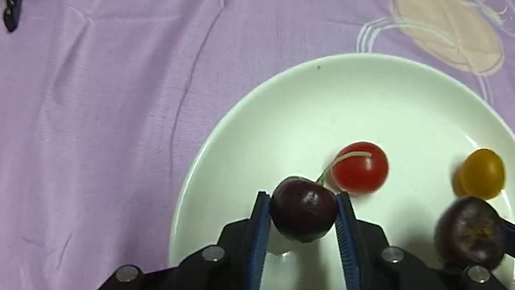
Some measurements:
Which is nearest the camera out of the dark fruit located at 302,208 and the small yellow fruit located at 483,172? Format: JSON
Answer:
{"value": "dark fruit"}
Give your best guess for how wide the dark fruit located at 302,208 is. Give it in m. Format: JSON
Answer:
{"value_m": 0.026}
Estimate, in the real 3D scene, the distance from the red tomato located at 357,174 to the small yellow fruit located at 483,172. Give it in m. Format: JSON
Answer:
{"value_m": 0.092}
